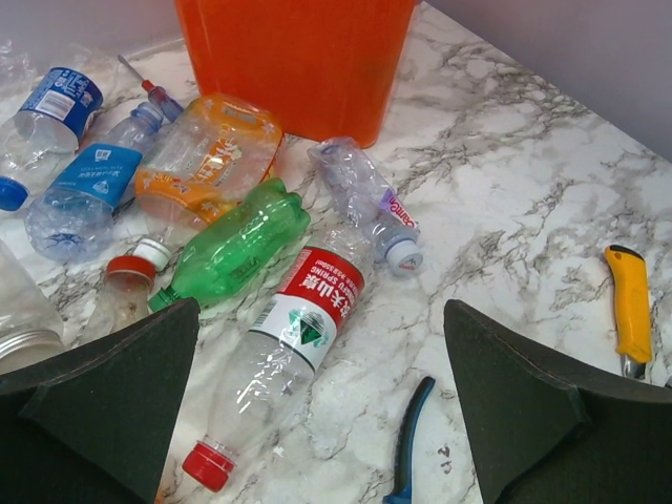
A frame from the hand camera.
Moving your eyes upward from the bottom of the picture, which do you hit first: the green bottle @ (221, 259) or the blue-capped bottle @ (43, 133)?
the green bottle
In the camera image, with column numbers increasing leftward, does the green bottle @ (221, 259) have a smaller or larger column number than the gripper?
larger
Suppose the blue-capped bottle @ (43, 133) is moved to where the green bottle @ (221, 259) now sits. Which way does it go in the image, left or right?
right
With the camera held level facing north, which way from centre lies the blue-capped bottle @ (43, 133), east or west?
west
